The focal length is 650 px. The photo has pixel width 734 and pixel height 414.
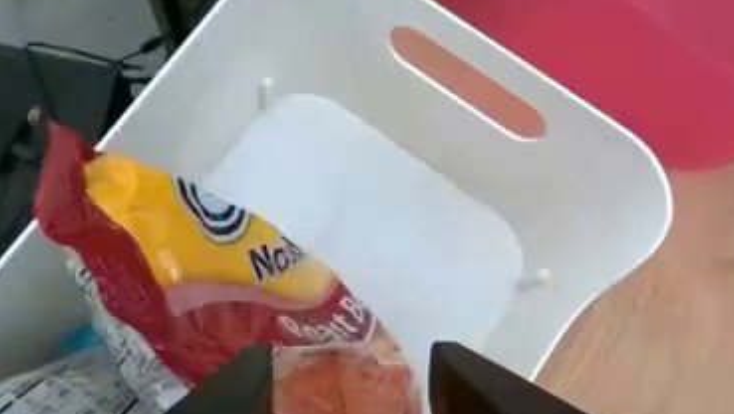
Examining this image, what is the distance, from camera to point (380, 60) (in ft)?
0.736

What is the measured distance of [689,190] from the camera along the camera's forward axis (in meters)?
0.279

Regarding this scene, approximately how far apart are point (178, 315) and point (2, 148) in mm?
582

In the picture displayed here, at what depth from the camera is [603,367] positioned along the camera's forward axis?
25.4 centimetres

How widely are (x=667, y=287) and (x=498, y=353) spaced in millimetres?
81

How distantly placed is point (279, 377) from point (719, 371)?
0.207m

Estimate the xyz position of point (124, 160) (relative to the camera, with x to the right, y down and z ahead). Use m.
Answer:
(-0.049, -0.009, 0.125)

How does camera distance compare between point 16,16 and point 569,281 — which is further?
point 16,16

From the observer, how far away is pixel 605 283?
0.190 metres

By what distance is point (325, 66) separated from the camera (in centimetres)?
23.8

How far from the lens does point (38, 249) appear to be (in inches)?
6.54

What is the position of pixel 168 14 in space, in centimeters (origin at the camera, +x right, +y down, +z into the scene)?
(-27.5, -26.4, 87.7)

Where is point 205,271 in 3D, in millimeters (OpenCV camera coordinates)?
(-33, 13, 129)

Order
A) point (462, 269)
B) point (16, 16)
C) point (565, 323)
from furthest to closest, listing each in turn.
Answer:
point (16, 16) → point (462, 269) → point (565, 323)

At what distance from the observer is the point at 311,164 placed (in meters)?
0.256

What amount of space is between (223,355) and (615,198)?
13.3 centimetres

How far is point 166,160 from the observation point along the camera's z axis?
0.206 metres

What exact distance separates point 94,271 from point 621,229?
15.0cm

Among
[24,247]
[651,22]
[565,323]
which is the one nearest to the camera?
[24,247]

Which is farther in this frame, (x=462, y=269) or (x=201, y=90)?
(x=462, y=269)

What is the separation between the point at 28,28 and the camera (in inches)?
45.62

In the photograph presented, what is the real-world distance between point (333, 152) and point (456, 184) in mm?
50

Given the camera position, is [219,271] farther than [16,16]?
No
